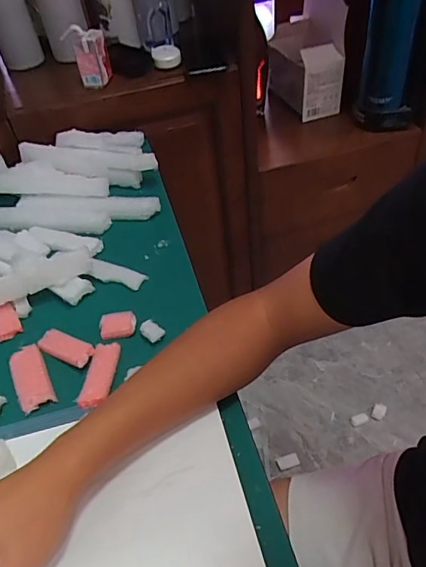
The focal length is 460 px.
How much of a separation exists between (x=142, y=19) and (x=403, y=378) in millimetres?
1005

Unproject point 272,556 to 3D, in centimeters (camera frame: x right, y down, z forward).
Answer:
(4.5, 20.9, 32.9)

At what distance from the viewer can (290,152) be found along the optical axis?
40.17 inches

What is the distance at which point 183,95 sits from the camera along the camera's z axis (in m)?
0.825

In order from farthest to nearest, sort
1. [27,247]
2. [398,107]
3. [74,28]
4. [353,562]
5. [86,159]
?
[398,107] → [74,28] → [86,159] → [27,247] → [353,562]

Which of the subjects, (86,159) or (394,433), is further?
(394,433)

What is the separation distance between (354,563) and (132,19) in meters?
0.930

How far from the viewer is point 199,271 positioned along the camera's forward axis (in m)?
1.026

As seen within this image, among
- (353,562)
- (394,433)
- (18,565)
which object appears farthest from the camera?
(394,433)

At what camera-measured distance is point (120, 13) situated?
2.853ft

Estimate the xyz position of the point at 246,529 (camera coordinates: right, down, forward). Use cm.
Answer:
(2.7, 19.4, 34.1)

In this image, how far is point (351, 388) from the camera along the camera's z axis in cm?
120.0

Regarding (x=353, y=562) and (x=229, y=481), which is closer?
(x=229, y=481)

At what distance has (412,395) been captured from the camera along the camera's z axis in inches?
46.17

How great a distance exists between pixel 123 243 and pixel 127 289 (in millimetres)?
81

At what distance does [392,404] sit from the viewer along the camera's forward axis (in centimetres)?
116.5

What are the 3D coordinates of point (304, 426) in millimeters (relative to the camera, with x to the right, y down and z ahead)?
(238, 372, 1147)

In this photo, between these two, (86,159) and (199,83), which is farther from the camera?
(199,83)

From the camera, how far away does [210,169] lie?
0.939 metres

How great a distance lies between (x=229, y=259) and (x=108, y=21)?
0.483 m

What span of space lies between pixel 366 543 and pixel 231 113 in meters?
0.723

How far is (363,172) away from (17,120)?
0.685 metres

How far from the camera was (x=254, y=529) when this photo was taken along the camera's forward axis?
342 millimetres
